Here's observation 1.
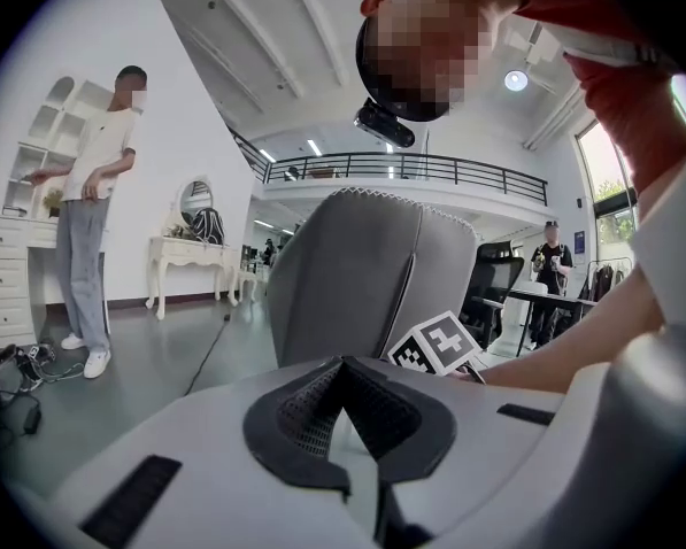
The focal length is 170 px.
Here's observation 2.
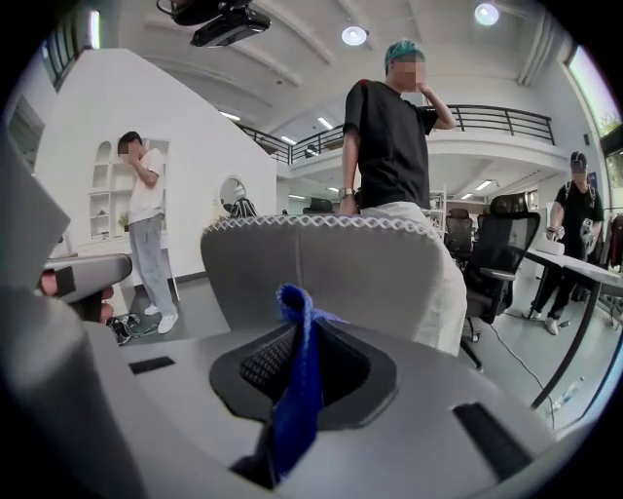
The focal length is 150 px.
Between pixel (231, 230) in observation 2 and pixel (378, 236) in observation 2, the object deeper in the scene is pixel (231, 230) in observation 2.
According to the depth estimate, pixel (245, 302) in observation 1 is 237 centimeters from the camera.
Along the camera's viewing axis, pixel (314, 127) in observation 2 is 596 centimeters out.
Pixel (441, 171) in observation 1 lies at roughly 352 centimeters from the camera.
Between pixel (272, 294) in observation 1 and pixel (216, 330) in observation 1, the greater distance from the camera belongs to pixel (216, 330) in observation 1.
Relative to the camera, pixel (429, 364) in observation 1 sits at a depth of 18 centimeters.
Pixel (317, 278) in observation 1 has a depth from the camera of 25 centimeters.
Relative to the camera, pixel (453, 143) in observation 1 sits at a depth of 366 centimeters.
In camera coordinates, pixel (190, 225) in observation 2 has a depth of 171 centimeters.
